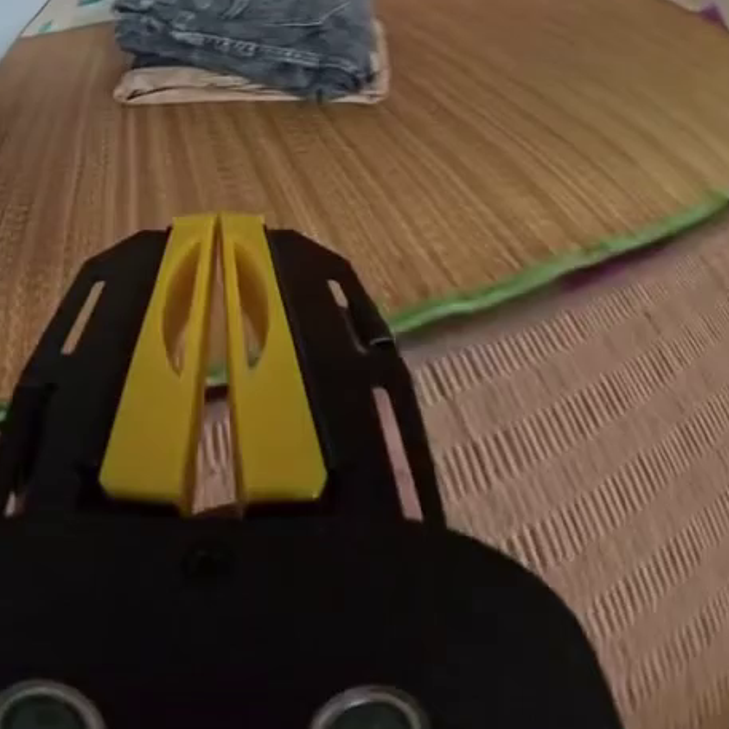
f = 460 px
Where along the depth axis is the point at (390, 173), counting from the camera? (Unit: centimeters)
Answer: The depth is 52.9 cm.
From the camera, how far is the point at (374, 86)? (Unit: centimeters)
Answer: Around 61.3 cm.
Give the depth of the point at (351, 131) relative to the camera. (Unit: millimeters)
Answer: 576 mm.
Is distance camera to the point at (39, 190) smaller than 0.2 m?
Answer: no
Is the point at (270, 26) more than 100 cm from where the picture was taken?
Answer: no
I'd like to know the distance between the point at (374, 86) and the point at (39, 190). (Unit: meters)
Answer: Just about 0.516 m.
